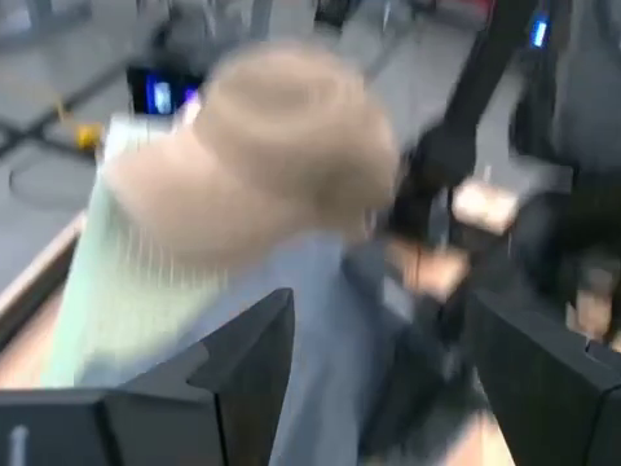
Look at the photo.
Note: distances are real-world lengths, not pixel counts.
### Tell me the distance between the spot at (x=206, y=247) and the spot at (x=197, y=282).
3.1 cm.

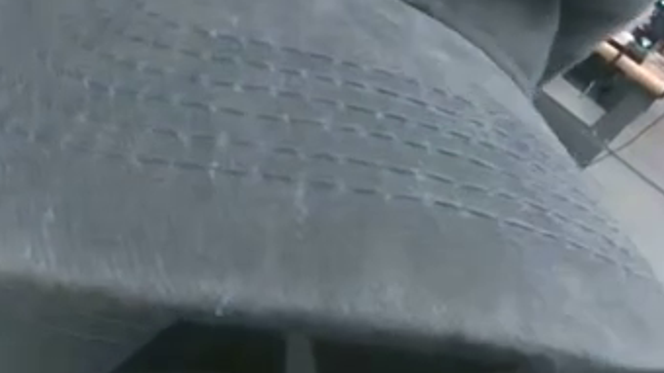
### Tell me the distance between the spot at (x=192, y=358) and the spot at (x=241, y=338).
0.5 cm.

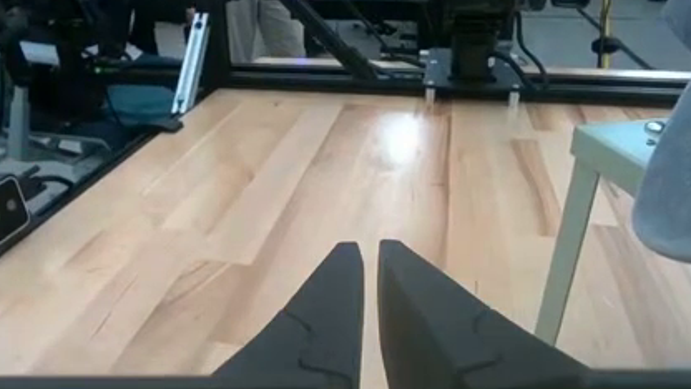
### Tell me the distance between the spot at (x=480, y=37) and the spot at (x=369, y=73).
15.4 cm.

